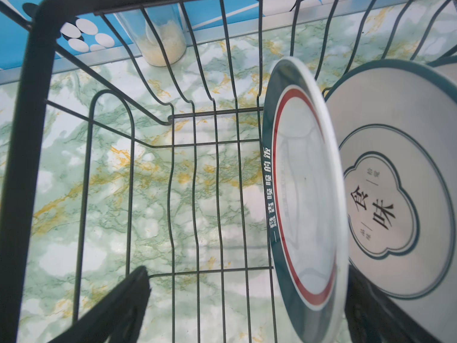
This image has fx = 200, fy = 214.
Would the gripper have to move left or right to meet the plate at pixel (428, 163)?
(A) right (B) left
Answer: (A)
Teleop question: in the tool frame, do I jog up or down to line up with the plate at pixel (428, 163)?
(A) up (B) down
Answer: (A)
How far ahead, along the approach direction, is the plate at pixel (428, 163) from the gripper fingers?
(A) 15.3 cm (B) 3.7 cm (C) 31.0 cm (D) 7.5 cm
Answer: (B)
